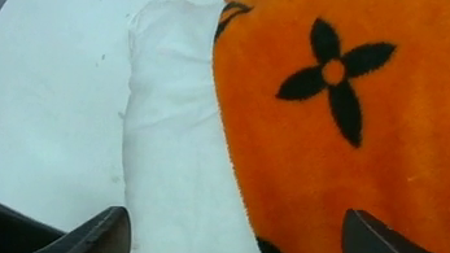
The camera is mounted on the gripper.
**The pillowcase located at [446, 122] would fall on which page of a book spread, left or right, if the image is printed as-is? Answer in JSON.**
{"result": "right"}

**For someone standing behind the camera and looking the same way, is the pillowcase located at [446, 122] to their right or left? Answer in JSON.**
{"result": "right"}

